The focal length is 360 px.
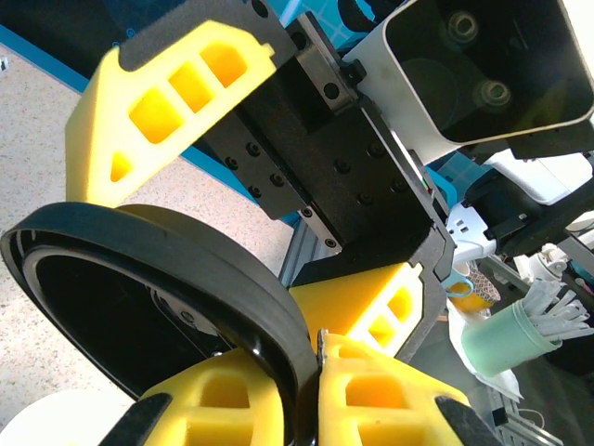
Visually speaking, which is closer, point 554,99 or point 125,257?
point 125,257

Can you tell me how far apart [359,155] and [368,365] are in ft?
0.254

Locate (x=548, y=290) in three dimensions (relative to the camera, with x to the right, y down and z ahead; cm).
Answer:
(50.9, 13.7, 72.5)

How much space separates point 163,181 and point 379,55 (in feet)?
1.935

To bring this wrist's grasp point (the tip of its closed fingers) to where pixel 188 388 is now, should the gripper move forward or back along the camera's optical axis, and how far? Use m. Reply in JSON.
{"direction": "back", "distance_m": 0.028}

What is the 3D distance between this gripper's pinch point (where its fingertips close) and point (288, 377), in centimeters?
2.6

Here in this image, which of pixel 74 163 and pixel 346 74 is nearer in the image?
pixel 74 163

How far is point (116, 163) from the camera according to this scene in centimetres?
8.1

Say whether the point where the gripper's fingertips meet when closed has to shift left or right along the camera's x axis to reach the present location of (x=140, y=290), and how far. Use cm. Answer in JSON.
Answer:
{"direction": "left", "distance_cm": 5.0}

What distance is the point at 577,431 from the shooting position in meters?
2.109

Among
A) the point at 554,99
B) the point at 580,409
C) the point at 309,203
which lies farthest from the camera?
the point at 580,409

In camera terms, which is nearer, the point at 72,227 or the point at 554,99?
the point at 72,227

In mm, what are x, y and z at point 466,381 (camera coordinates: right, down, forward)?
(352, 329, 743)

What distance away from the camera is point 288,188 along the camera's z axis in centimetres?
15.1

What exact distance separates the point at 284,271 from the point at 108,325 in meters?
0.553

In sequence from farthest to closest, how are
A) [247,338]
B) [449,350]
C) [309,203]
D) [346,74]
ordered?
[449,350] > [309,203] > [346,74] > [247,338]

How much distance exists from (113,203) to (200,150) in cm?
71.2

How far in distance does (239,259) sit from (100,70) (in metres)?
0.053

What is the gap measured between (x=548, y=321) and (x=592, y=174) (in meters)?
0.476

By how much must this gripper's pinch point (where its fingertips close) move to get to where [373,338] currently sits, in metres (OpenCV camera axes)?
(0.023, 0.002, 0.020)

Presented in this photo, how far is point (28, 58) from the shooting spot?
0.670 metres

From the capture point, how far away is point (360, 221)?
15.0 cm

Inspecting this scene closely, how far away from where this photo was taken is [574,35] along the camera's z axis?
2.98 inches

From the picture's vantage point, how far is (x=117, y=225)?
6.2 centimetres

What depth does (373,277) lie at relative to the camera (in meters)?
0.126

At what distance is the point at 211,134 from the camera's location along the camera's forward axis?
150 millimetres

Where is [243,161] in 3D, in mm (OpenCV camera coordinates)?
(-22, -26, 152)
